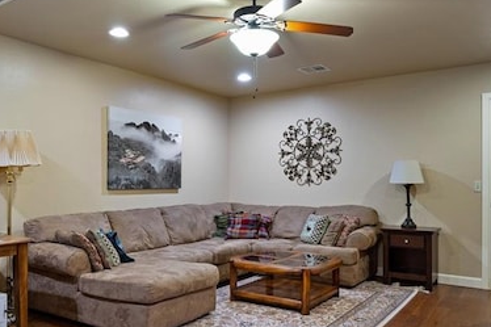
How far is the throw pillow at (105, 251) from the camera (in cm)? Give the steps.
Edge pixels: (93, 229), (115, 266)
True span ≈ 35.3 cm
Apparent span = √((115 − 93)² + (266 − 229)²) = 43 px
Focal length ≈ 440 px
Distance from the camera = focal length × true span / apparent span = 440 × 35.3 / 43 = 361.2 cm
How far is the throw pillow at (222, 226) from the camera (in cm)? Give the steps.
Edge pixels: (224, 211), (220, 237)
True span ≈ 34.8 cm
Apparent span = √((224 − 220)² + (237 − 211)²) = 26 px
Distance from the camera = focal length × true span / apparent span = 440 × 34.8 / 26 = 588.9 cm
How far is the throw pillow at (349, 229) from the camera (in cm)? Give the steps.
Edge pixels: (353, 216), (343, 246)
True span ≈ 36.2 cm
Apparent span = √((353 − 343)² + (246 − 216)²) = 32 px
Distance from the camera = focal length × true span / apparent span = 440 × 36.2 / 32 = 497.8 cm
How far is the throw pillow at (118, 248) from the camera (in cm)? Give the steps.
Edge pixels: (108, 231), (128, 263)
True span ≈ 32.9 cm
Apparent span = √((128 − 108)² + (263 − 231)²) = 38 px
Distance from the camera = focal length × true span / apparent span = 440 × 32.9 / 38 = 380.9 cm
